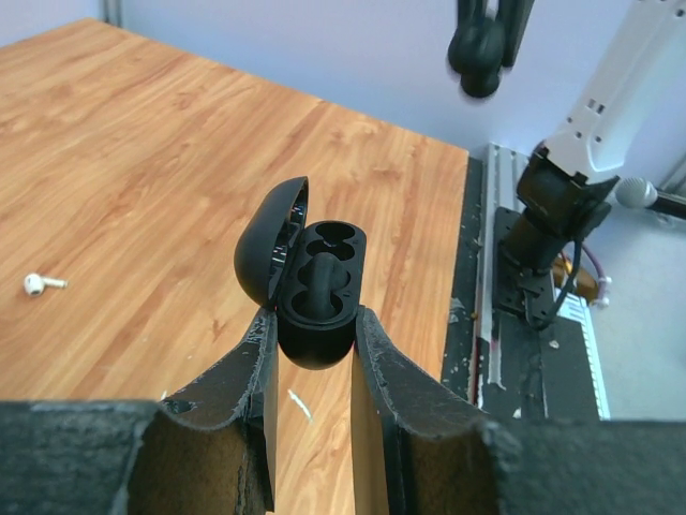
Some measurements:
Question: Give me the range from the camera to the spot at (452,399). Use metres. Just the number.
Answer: 0.08

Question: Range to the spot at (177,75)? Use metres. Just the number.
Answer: 0.72

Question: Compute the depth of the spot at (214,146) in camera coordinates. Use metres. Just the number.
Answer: 0.60

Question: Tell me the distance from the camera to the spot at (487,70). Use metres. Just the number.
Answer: 0.14

